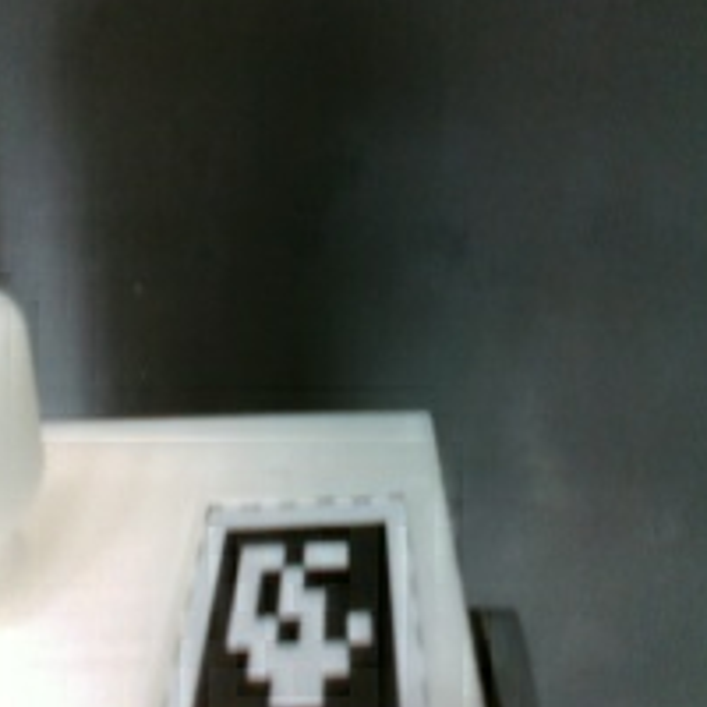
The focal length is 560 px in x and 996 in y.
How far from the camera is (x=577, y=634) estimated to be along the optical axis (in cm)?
15.7

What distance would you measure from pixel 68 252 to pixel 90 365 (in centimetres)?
1.6

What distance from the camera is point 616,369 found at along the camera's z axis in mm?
140

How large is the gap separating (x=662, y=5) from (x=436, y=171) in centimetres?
5.2

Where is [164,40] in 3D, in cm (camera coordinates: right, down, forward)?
(-4.1, -3.9, 12.3)

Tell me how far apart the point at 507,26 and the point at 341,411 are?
64 millimetres

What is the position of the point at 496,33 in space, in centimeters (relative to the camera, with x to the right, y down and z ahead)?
(3.2, -4.0, 12.3)

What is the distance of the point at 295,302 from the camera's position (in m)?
0.136

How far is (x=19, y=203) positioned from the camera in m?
0.130

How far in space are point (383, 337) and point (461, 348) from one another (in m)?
0.019

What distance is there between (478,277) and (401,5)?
0.132ft

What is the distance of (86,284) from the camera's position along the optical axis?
0.134m

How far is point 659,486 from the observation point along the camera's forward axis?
147 mm

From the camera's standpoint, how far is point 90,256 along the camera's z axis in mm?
133

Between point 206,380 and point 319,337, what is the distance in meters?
0.029

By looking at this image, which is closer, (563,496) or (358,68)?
(358,68)

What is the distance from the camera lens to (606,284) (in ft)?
0.444

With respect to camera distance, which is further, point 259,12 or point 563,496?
point 563,496

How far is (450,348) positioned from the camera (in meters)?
0.138

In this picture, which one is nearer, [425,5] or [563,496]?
[425,5]

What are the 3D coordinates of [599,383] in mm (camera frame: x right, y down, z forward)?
(62, 4, 141)
